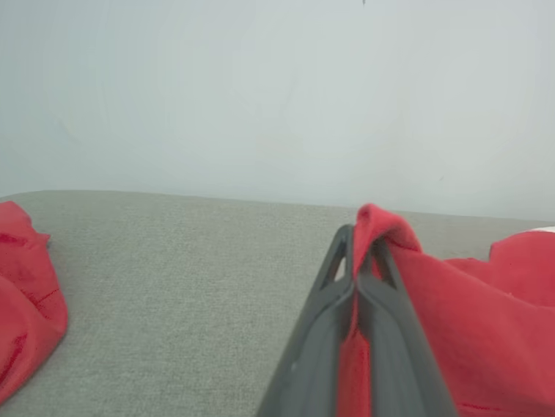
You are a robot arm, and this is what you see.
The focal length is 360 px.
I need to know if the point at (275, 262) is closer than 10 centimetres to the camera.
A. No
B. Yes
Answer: A. No
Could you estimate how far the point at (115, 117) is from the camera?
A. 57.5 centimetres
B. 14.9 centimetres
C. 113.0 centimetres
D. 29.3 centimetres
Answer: A. 57.5 centimetres
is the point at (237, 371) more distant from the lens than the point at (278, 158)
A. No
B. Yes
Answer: A. No
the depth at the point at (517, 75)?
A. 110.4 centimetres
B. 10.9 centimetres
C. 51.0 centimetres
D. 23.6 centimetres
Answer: C. 51.0 centimetres
